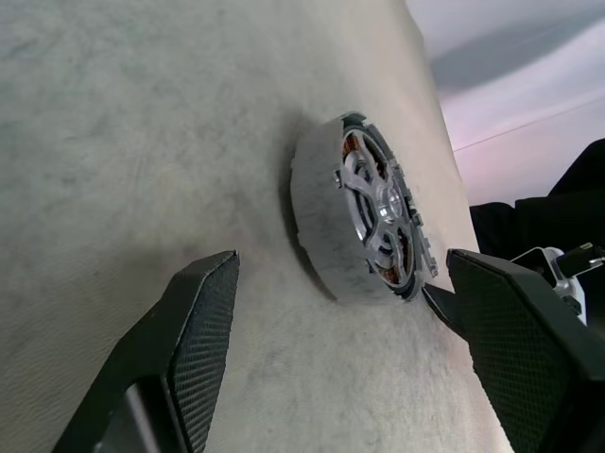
What's the depth to the spot at pixel (179, 179)? I need it in inches. Tell me briefly.
Close to 4.2 inches.
What's the depth of the spot at pixel (143, 98) in this frame? I need it in inches. Tell me briefly.
4.1 inches or so.
quick check: the spot at pixel (222, 360) or the spot at pixel (270, 62) closer to cam? Tell me briefly.
Looks like the spot at pixel (222, 360).
Using depth, how far is the spot at pixel (497, 364) from the spot at pixel (179, 179)? I need it in inches. Tell me briefly.
Straight line: 3.7 inches.
From this vantage point, how far off is the spot at pixel (66, 191)? I need it in inches. Tell me briefly.
That's 3.2 inches.
I need to know which of the spot at pixel (172, 243) and the spot at pixel (497, 364) is farther from the camera. Tell me briefly.
It would be the spot at pixel (172, 243).
